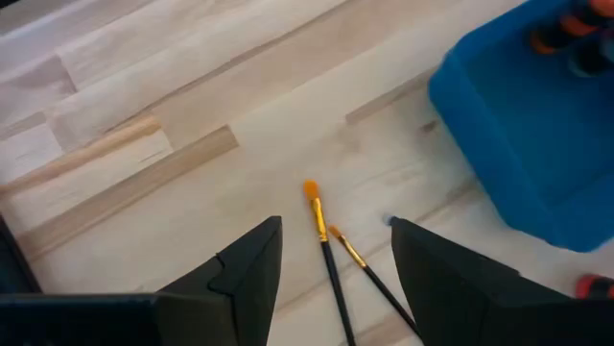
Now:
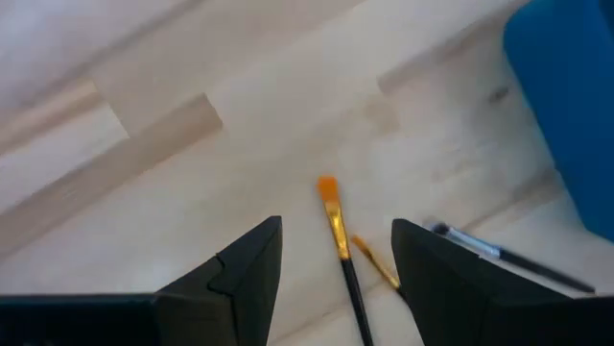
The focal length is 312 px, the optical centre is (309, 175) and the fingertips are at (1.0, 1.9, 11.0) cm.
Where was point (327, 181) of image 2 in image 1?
[310, 185]
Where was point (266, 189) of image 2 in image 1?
[266, 190]
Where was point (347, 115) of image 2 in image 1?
[324, 140]
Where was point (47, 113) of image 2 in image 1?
[121, 136]
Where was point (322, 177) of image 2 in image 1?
[307, 181]
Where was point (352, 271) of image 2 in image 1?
[330, 254]
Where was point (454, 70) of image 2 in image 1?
[397, 110]
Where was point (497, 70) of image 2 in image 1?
[427, 111]
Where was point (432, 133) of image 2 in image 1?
[384, 152]
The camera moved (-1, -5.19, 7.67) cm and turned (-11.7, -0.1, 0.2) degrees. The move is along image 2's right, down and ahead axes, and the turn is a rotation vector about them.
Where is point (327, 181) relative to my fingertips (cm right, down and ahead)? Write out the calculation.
Match in image 1: (310, 185)
Lens distortion: small
Without the rotation = (310, 185) rotated by (11.7, 0.1, -0.2) degrees = (310, 121)
Disparity in y = 121 - 181 = -60 px
Pixels from centre = 121 - 175 = -54 px
Depth = (focal length · move down - pixels from centre · move ahead) / disparity = (312 · (-5.19) - (-54) · 7.67) / (-60) = (-1619.28 - (-414.18)) / (-60) = -1205.1 / (-60) = 20.1 cm
Right of the camera = (x - centre x) · depth / focal length = (327 - 309) · 20.1 / 312 = 1.2 cm
Down from the camera = (y - centre y) · depth / focal length = (181 - 175) · 20.1 / 312 = 0.4 cm
Offset = (right, down, depth) - fingertips = (1.2, 0.4, 20.1) - (1.0, 1.9, 11.0) = (0.2, -1.5, 9.1) cm
Would closing now pinch that exact spot? no
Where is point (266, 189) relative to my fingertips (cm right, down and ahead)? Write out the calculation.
Match in image 1: (266, 190)
Lens distortion: small
Without the rotation = (266, 190) rotated by (11.7, 0.1, -0.2) degrees = (266, 126)
Disparity in y = 126 - 189 = -63 px
Pixels from centre = 126 - 175 = -49 px
Depth = (focal length · move down - pixels from centre · move ahead) / disparity = (312 · (-5.19) - (-49) · 7.67) / (-63) = (-1619.28 - (-375.83)) / (-63) = -1243.45 / (-63) = 19.7 cm
Right of the camera = (x - centre x) · depth / focal length = (266 - 309) · 19.7 / 312 = -2.7 cm
Down from the camera = (y - centre y) · depth / focal length = (189 - 175) · 19.7 / 312 = 0.9 cm
Offset = (right, down, depth) - fingertips = (-2.7, 0.9, 19.7) - (1.0, 1.9, 11.0) = (-3.7, -1.0, 8.7) cm
Would closing now pinch that exact spot? no
